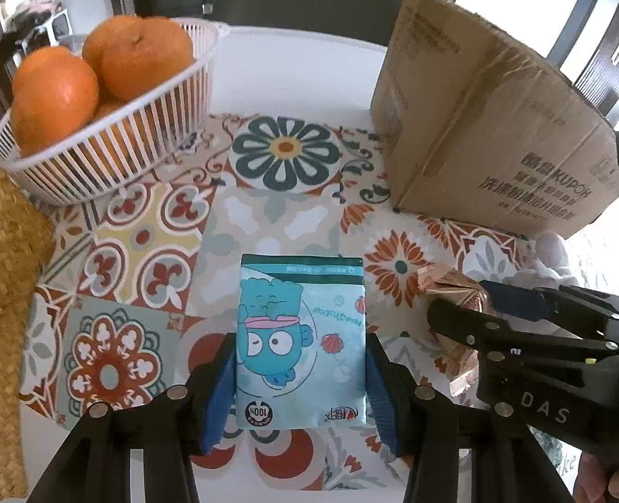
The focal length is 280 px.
### Compare the depth of the tissue pack at (x=301, y=342) and the patterned cloth at (x=144, y=251). Which is farther? Reply in plain English.
In terms of distance to the camera, between the tissue pack at (x=301, y=342) and the patterned cloth at (x=144, y=251) the larger belongs to the patterned cloth.

### depth of the spot at (x=345, y=196)
Round it. Reply in plain English.
From the lens, the spot at (x=345, y=196) is about 21 cm away.

### Distance of the spot at (x=318, y=214) from the lens? Round it. Reply in plain English.
The depth at the spot at (x=318, y=214) is 20 cm.

### distance from camera to the spot at (x=437, y=184)? Round it. Reply in plain English.
The camera's distance to the spot at (x=437, y=184) comes out to 18 cm.

### Depth of the spot at (x=343, y=324) from the viewer? Round it. Reply in plain English.
The distance from the camera to the spot at (x=343, y=324) is 11 cm.

### what is distance of the spot at (x=169, y=176) to the camera
Round it. Reply in plain English.
In camera coordinates, the spot at (x=169, y=176) has a depth of 20 cm.

